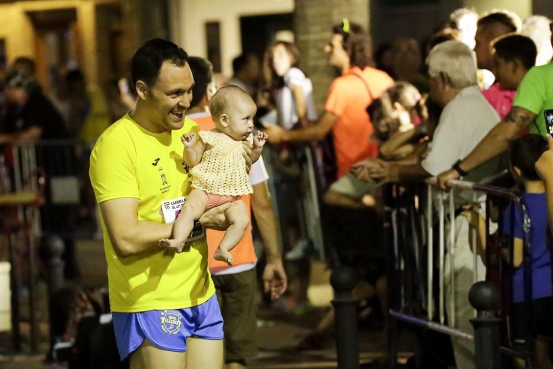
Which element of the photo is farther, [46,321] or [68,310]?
[46,321]

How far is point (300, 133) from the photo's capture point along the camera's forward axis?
1322cm

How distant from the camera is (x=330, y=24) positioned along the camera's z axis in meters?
16.5

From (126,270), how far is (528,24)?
5395 millimetres

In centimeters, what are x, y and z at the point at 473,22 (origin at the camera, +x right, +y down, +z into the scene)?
(143, -118, 1170)

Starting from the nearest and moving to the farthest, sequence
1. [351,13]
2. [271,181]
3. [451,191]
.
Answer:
[451,191], [271,181], [351,13]

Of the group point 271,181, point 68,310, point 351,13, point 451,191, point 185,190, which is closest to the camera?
point 185,190

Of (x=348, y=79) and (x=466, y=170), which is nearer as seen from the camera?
(x=466, y=170)

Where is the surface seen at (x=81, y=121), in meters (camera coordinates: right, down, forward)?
(-2.83, -0.91, 23.40)

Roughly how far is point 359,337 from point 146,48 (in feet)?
20.0

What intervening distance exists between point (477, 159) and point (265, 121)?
18.4 ft

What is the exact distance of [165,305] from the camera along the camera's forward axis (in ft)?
21.1

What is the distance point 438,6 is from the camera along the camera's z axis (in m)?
25.4

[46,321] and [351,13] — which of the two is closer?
[46,321]

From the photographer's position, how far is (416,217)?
30.9 feet

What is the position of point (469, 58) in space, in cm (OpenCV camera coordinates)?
(113, -74, 942)

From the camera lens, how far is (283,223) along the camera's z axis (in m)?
13.7

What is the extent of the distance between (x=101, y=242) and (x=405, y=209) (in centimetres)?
940

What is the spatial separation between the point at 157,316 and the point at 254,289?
1.88m

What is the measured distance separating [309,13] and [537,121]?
7820 millimetres

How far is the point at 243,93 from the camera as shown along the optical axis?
261 inches

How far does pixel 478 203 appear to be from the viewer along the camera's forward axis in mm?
8815

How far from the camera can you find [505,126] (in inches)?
350
